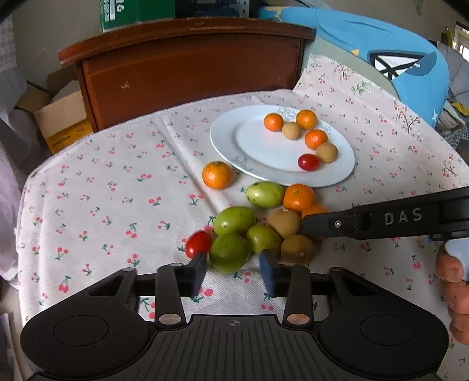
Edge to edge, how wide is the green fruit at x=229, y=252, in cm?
3.2

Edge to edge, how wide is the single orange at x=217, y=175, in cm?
3.3

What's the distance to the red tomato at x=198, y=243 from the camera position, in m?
0.171

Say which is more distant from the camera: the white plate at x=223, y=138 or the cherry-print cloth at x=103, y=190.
white plate

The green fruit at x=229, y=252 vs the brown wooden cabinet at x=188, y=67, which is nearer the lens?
green fruit

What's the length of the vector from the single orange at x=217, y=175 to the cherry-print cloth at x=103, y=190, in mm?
139

